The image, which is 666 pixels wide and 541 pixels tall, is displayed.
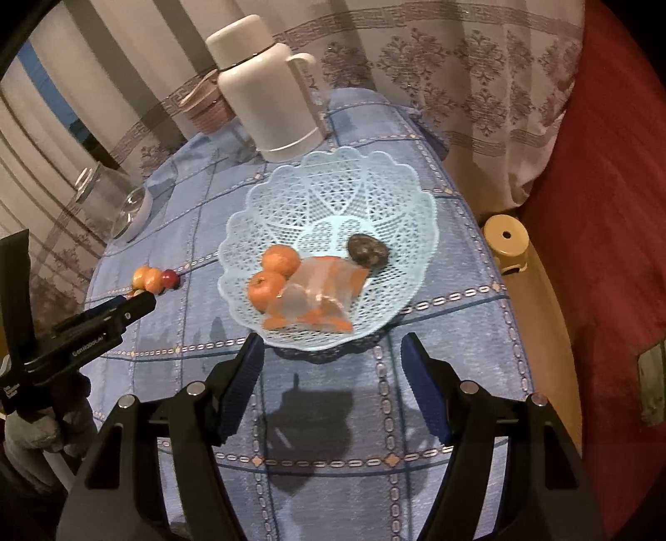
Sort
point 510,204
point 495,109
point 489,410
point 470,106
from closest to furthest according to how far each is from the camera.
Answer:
1. point 489,410
2. point 495,109
3. point 470,106
4. point 510,204

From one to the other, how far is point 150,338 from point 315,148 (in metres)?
0.394

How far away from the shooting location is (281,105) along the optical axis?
30.2cm

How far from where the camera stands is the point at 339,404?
201 millimetres

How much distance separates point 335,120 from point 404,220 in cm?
27.4

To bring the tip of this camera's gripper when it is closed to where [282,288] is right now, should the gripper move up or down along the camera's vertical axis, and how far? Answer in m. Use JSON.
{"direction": "up", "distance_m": 0.023}

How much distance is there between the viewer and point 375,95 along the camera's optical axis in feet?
1.371

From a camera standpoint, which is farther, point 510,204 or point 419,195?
point 510,204

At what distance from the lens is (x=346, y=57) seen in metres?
0.423

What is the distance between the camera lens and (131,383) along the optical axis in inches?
11.18

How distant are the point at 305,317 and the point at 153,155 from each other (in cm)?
66.9

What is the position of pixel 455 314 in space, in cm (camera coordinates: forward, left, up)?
(20.6, -11.0, -3.7)

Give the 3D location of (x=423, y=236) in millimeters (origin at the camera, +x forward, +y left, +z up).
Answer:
(208, -80, 31)

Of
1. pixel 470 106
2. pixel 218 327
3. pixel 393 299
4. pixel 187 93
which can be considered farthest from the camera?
pixel 470 106

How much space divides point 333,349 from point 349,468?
0.366 ft

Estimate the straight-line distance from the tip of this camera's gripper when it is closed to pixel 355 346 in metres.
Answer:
0.099

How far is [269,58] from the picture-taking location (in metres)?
0.241

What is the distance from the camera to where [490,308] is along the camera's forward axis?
0.199 meters

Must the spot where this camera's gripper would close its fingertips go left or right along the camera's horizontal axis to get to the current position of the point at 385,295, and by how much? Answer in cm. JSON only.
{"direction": "right", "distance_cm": 4.6}

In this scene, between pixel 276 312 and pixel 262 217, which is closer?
pixel 276 312

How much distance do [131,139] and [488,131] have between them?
0.945 m

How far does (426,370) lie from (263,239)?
243 mm

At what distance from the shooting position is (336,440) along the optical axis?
0.186 m

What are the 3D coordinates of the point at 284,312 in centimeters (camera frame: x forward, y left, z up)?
(20.7, 3.7, -3.2)

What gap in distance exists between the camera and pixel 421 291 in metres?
0.224

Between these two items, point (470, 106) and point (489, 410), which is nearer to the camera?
point (489, 410)

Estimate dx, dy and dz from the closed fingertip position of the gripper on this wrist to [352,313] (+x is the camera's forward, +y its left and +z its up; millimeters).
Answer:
(96, -19, 1)
